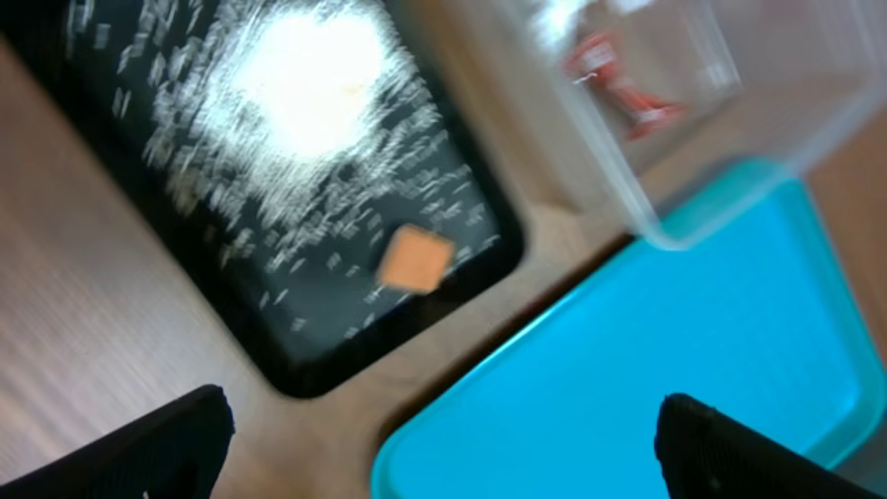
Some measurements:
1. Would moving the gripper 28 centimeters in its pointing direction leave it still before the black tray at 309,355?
no
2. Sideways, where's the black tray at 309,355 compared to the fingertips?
left by 9.1 centimeters
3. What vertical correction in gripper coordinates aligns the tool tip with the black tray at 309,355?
down by 12.5 centimeters
